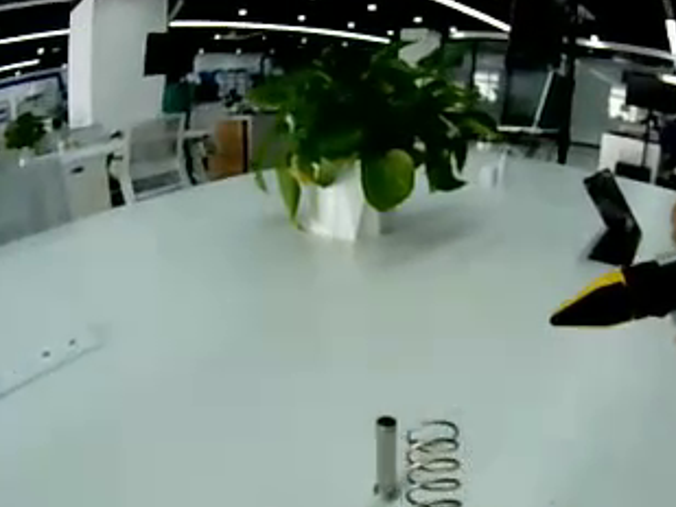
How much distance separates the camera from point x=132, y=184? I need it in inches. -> Approximately 115in.
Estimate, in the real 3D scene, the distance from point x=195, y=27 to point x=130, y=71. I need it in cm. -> About 124cm apart.
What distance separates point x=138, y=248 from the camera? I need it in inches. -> It's about 29in away.
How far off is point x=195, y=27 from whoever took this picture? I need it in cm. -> 564cm or so.
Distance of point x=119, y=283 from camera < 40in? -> yes
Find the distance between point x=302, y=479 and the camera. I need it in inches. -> About 11in.
